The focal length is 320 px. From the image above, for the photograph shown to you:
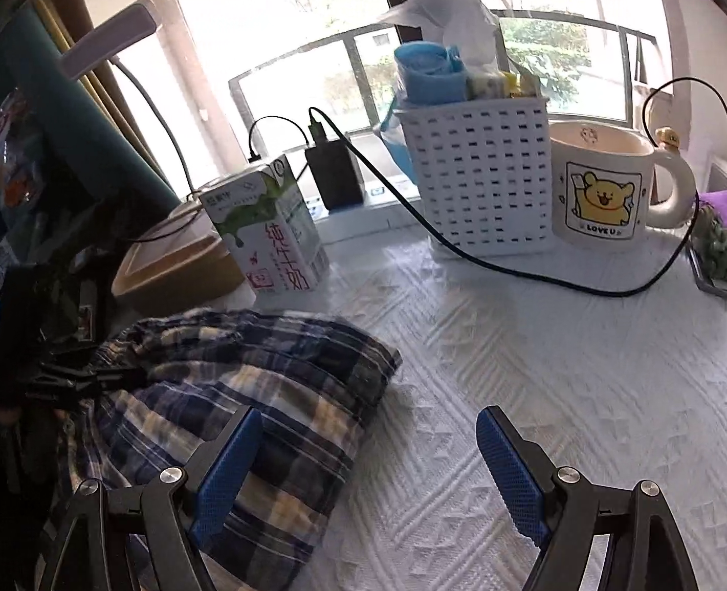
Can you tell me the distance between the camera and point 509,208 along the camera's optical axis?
186mm

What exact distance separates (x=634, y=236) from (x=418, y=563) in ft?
0.805

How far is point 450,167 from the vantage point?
0.179 meters

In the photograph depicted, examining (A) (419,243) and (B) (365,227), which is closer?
(A) (419,243)

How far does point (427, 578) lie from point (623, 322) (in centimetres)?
17.0

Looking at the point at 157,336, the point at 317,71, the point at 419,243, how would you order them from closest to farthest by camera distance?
the point at 157,336
the point at 419,243
the point at 317,71

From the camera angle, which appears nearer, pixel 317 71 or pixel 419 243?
pixel 419 243

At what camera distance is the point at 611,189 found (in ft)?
0.497

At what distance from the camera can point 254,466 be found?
4.02 inches

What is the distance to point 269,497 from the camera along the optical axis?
0.096 metres

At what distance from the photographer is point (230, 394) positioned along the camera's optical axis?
125mm

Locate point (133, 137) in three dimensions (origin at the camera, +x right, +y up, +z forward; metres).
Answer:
(-0.321, 0.232, 0.312)

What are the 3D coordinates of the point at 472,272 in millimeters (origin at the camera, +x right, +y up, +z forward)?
(75, 17, 209)

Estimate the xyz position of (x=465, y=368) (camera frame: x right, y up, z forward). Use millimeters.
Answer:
(54, -38, 157)

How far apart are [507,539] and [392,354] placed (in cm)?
10.3

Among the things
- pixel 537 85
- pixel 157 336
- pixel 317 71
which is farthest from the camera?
pixel 317 71

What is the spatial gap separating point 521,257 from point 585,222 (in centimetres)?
5.8

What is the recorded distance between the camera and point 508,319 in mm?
171

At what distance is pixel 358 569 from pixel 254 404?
8.5cm

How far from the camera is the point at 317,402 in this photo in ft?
0.403

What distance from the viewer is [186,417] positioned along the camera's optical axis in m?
0.122

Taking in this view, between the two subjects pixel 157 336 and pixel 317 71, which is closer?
pixel 157 336

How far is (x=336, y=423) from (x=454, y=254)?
0.149 meters
